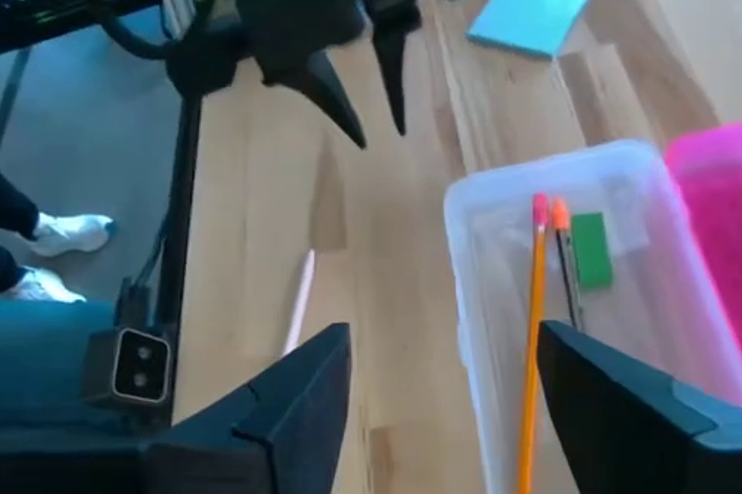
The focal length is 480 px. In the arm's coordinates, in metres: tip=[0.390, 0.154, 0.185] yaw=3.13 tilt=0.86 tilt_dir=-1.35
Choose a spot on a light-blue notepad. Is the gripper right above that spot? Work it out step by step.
Light-blue notepad: at (525, 21)
Spot straight below the gripper: (507, 438)
Offset right in the image: about 0.046 m
Offset up in the image: about 0.324 m
Image right, in the arm's axes = (cos(yaw), sin(yaw)) = (cos(3.13), sin(3.13)) = (-1.000, 0.012)
Image up, in the arm's axes = (-sin(yaw), cos(yaw)) = (-0.012, -1.000)
Move = offset right * image right + offset up * image up = 0.046 * (-1.000, 0.012) + 0.324 * (-0.012, -1.000) = (-0.050, -0.323) m
Target = tip + move = (0.390, 0.154) + (-0.050, -0.323) = (0.340, -0.169) m
Length of the move = sqrt((-0.050)^2 + (-0.323)^2) = 0.327 m
Lined up (within 0.02 m)? 0.327 >= 0.02, so no
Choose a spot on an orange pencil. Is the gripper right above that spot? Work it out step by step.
Orange pencil: at (539, 207)
Spot straight below the gripper: (507, 438)
Offset right in the image: about 0.034 m
Offset up in the image: about 0.142 m
Image right, in the arm's axes = (cos(yaw), sin(yaw)) = (cos(3.13), sin(3.13)) = (-1.000, 0.012)
Image up, in the arm's axes = (-sin(yaw), cos(yaw)) = (-0.012, -1.000)
Move = offset right * image right + offset up * image up = 0.034 * (-1.000, 0.012) + 0.142 * (-0.012, -1.000) = (-0.036, -0.142) m
Target = tip + move = (0.390, 0.154) + (-0.036, -0.142) = (0.354, 0.012) m
Length of the move = sqrt((-0.036)^2 + (-0.142)^2) = 0.146 m
Lined up (within 0.02 m)? 0.146 >= 0.02, so no
